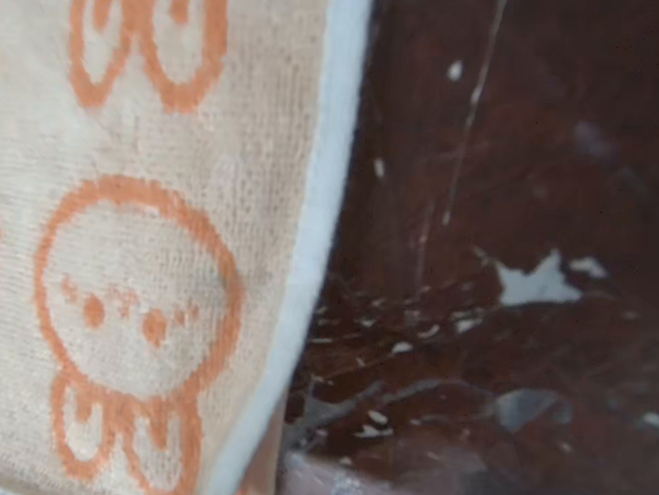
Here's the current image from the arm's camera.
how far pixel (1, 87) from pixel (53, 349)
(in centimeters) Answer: 5.8 centimeters
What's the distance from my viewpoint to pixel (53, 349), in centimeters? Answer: 9.4 centimeters
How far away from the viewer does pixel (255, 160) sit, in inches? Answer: 3.4 inches
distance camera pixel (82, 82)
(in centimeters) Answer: 8.7 centimeters
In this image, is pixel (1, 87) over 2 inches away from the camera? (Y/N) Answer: Y
